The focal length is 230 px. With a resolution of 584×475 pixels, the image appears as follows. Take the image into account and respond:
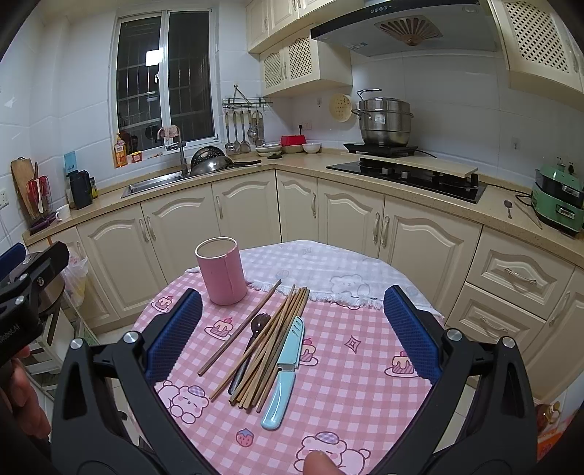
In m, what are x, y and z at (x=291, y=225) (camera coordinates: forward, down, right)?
(1.483, 0.005, -0.016)

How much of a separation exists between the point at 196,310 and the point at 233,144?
187.3cm

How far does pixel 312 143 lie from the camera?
1.912 m

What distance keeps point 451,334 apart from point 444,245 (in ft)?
2.514

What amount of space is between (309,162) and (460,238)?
38.63 inches

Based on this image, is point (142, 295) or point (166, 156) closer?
point (142, 295)

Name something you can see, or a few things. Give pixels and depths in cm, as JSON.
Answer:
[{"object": "pale blue knife", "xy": [285, 369], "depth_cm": 26.9}, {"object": "dark spoon", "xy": [256, 329], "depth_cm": 34.6}, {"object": "round bench", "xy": [365, 402], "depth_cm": 21.1}, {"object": "pink cup", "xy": [221, 270], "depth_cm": 37.5}]

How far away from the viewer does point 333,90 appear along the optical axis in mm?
1501

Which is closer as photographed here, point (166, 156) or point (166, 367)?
point (166, 367)

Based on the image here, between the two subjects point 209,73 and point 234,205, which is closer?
point 234,205

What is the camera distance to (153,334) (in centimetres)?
6.7

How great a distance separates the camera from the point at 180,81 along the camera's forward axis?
4.589 feet

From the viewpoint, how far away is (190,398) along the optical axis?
0.713 feet

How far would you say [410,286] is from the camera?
405mm

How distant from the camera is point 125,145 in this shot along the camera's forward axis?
4.166 feet

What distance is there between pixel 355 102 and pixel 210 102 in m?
1.177

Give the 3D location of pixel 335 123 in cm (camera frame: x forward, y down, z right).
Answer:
(161.2, -79.0, 32.5)

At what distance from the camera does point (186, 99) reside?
4.892 ft
